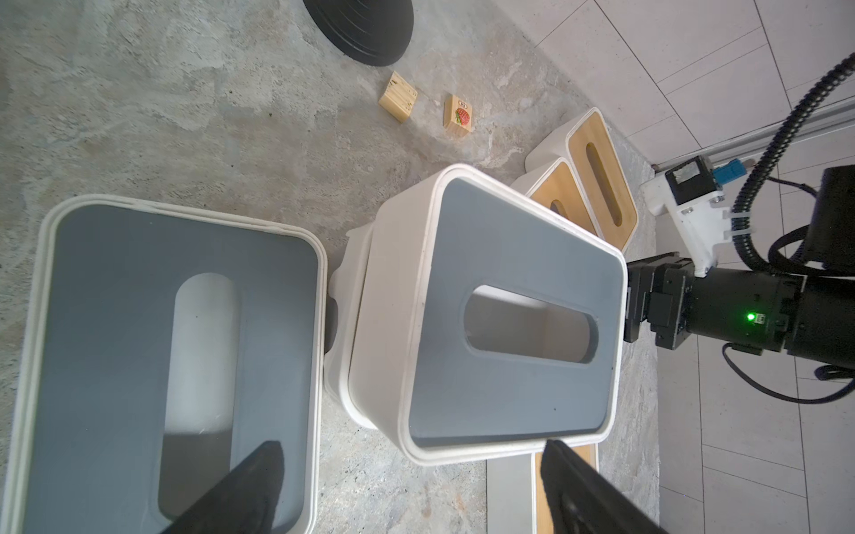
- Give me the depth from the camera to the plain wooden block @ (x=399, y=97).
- 11.2 in.
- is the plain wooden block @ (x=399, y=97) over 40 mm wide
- No.
